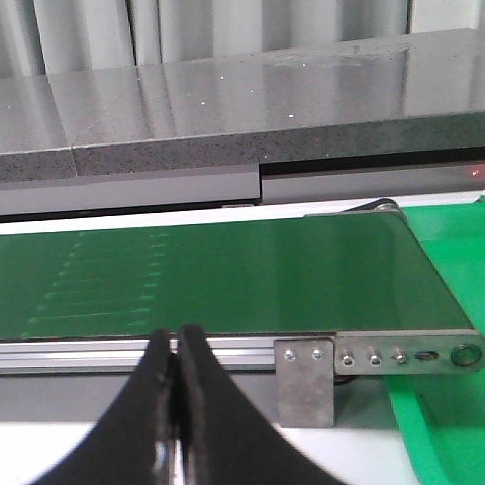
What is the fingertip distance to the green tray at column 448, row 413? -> approx. 26.6cm
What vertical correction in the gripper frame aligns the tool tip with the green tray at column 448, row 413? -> down by 14.2cm
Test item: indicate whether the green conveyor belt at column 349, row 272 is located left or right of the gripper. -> right
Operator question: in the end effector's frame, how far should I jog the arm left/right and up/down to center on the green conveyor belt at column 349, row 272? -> right by 11.6cm, then down by 7.4cm
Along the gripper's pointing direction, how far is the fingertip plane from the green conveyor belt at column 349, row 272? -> approx. 21.0cm
